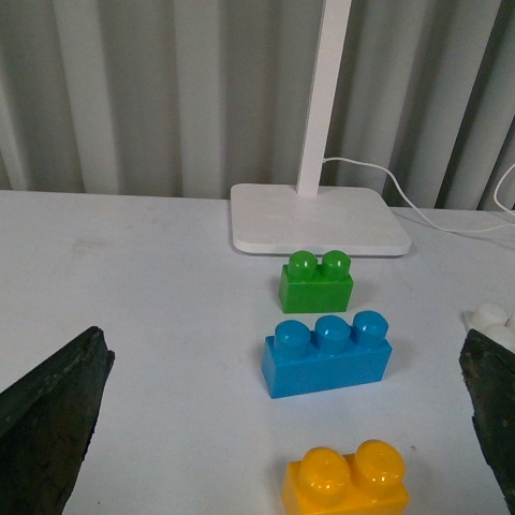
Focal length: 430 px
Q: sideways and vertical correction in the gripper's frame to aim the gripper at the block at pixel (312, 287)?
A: 5.8 centimeters right, 15.3 centimeters down
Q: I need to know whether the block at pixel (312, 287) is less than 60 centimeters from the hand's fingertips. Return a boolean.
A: True
